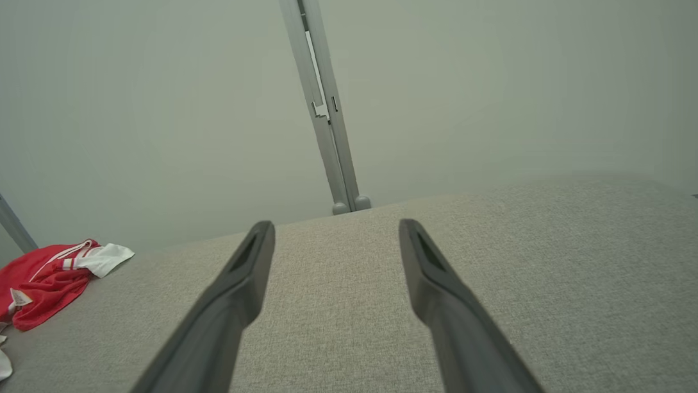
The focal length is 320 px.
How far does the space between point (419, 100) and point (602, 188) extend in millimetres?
404

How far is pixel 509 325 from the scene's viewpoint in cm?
23.5

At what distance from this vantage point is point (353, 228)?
41.6cm

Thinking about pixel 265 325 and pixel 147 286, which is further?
pixel 147 286

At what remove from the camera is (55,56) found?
64.3 cm

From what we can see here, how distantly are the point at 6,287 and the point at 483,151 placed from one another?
2.969 feet

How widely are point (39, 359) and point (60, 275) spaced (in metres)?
0.135

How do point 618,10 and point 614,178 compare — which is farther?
point 618,10

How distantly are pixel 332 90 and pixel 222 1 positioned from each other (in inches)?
10.69

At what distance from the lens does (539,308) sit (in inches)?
9.69

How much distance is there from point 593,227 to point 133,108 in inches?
33.30

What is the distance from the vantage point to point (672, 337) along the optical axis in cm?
20.7

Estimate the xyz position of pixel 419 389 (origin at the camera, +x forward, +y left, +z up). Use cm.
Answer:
(20.0, -4.7, -12.7)

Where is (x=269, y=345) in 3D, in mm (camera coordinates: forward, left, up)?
(250, 66, -124)

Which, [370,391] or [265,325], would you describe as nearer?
[370,391]

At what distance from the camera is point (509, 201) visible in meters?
0.410

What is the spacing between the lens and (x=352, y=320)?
26.2 centimetres

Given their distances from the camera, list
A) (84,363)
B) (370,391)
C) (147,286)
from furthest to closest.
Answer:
(147,286) > (84,363) > (370,391)

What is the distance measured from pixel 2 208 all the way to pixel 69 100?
15.23 inches

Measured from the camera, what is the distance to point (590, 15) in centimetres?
67.1

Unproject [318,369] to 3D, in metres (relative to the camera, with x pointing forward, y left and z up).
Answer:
(0.222, 0.022, -0.128)

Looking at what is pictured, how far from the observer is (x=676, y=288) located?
243mm

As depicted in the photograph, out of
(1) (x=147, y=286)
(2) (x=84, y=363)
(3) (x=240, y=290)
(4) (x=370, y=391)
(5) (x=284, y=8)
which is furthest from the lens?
(5) (x=284, y=8)
